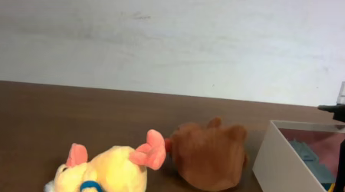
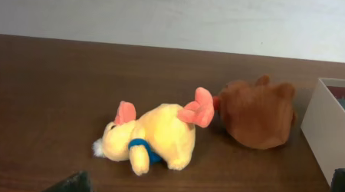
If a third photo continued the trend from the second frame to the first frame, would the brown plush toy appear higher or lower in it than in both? lower
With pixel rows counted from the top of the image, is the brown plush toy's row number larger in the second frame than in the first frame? no
